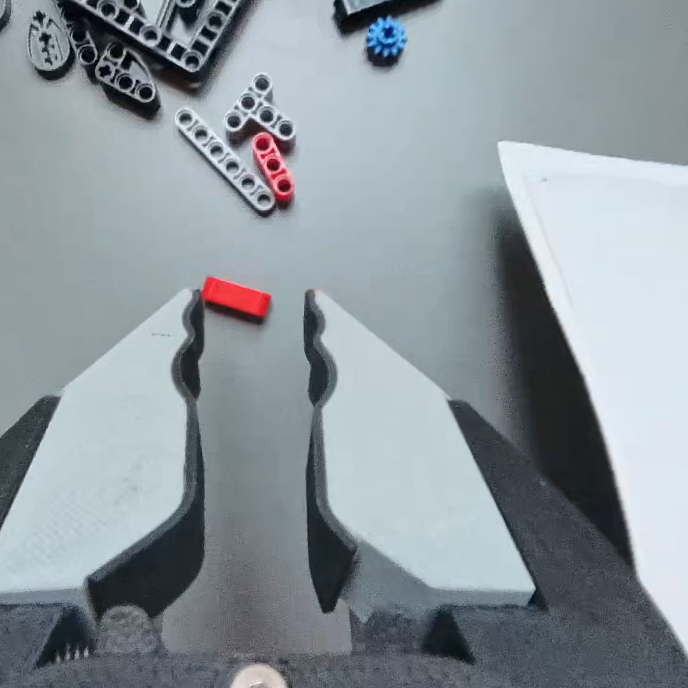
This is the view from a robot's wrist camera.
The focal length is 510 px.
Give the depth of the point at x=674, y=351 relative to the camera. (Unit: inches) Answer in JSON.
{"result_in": 5.3}

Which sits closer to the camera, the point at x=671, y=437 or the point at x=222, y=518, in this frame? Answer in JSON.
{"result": "point at x=671, y=437"}

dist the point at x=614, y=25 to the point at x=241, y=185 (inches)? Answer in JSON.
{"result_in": 5.6}

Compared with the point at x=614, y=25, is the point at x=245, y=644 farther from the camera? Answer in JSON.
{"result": false}

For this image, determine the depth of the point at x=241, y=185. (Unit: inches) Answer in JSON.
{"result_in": 7.0}

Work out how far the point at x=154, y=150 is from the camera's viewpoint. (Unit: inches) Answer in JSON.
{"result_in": 6.9}

